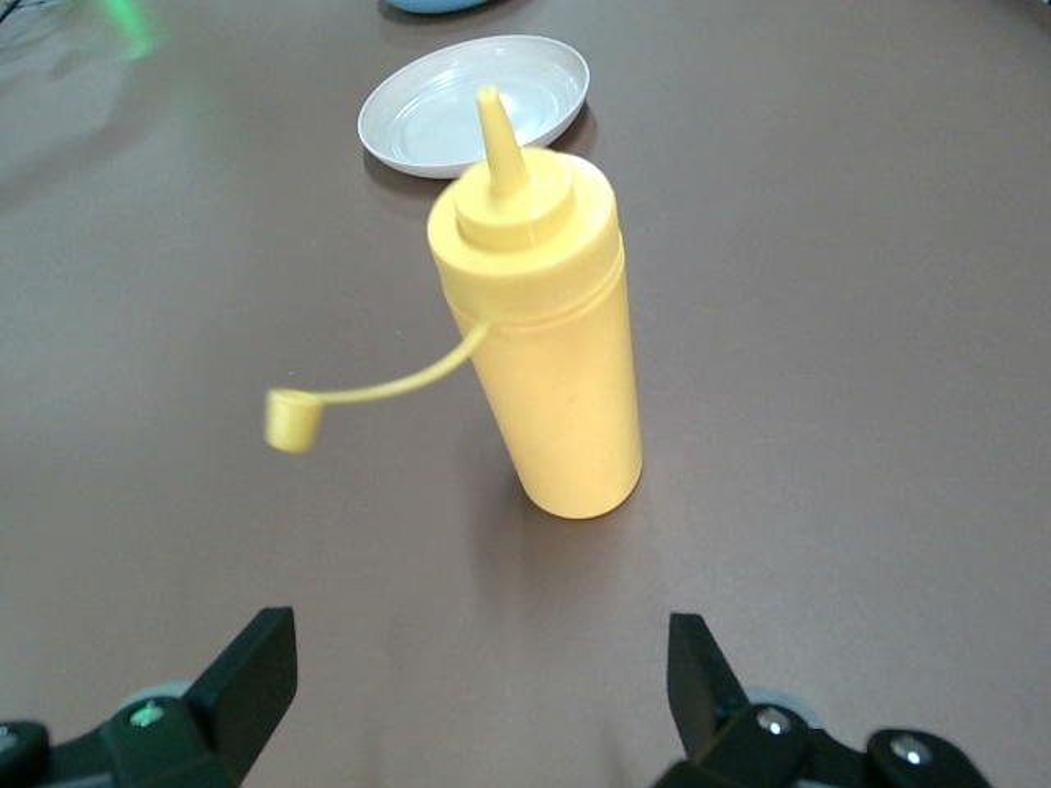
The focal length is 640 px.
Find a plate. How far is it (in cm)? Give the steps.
Pixel: (417, 122)
Edges: (363, 142), (586, 64)
Size in pixels = √((586 - 363)² + (142 - 64)²) = 236 px
True size ≈ 19.9 cm
Distance = focal length × true size / size in pixels = 640 × 19.9 / 236 = 54.0 cm
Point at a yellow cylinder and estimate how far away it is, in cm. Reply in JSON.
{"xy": [523, 233], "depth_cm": 18.3}
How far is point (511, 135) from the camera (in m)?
0.18
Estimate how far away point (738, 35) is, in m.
0.56
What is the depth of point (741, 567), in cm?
28.3
